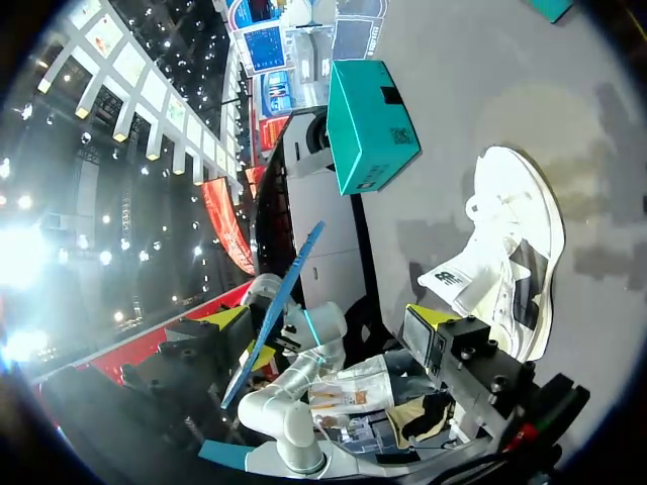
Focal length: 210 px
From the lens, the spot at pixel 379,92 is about 41.9 centimeters away.
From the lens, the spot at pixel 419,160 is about 43.8 centimeters away.
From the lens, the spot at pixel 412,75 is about 34.1 centimeters away.
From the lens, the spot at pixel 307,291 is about 263.2 centimeters away.
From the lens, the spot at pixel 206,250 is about 547.9 centimeters away.
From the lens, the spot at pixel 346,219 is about 270.5 centimeters away.
